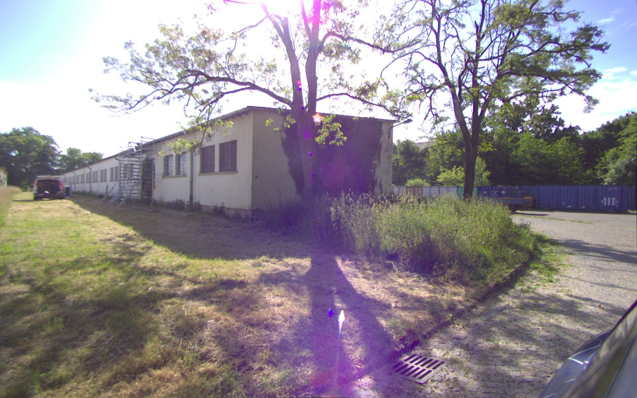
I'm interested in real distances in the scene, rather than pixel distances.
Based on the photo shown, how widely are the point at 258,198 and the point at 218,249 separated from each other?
6397 mm

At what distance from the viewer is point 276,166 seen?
14314 mm

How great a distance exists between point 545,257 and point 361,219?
4.71 meters

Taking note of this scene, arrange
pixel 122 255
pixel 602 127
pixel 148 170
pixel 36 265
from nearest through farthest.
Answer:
pixel 36 265 < pixel 122 255 < pixel 148 170 < pixel 602 127

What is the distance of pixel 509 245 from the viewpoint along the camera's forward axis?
28.1 feet

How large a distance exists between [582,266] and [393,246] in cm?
436

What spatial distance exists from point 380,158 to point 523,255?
467 inches

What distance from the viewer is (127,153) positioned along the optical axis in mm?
23662

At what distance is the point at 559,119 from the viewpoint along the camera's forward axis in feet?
252

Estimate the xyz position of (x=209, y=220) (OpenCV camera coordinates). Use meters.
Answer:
(-4.27, 1.00, 13.43)

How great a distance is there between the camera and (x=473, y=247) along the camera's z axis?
6.76m

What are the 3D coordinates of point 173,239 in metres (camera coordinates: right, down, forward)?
(-3.82, 1.15, 8.90)

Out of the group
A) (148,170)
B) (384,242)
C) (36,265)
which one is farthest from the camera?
(148,170)

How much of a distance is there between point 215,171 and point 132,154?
12890mm

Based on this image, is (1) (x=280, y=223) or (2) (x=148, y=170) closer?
(1) (x=280, y=223)

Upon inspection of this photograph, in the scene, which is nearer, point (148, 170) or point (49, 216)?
point (49, 216)

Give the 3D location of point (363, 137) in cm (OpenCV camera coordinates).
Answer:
(270, -304, 1800)

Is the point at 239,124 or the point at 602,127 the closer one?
the point at 239,124

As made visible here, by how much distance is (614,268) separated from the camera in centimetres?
713

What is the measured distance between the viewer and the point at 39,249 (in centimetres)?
659

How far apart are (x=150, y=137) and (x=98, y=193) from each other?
21.3m

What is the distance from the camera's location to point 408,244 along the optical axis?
6.80 metres

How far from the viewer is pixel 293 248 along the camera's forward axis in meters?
8.14
